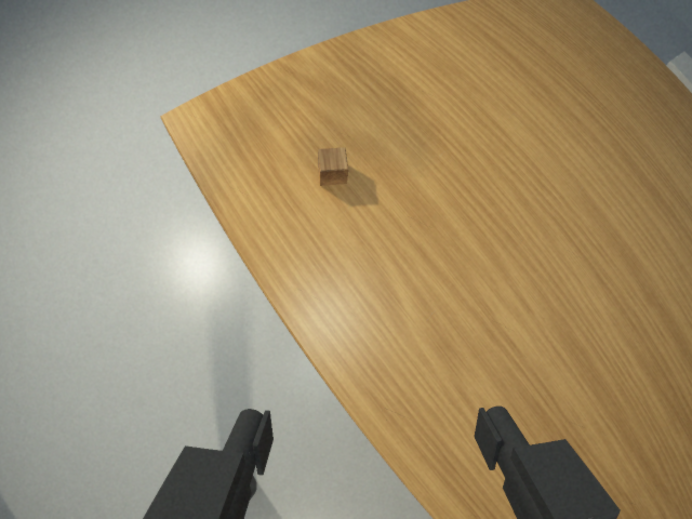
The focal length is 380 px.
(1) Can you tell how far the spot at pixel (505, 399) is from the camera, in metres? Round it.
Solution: 0.39 m
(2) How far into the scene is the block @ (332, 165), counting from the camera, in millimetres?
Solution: 443 mm
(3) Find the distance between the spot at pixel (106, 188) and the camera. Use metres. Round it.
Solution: 1.19 m
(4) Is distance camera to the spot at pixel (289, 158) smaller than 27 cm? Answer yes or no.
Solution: no
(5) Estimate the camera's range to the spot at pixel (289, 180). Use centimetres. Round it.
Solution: 47 cm
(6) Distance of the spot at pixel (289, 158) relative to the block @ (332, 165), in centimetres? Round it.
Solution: 7 cm
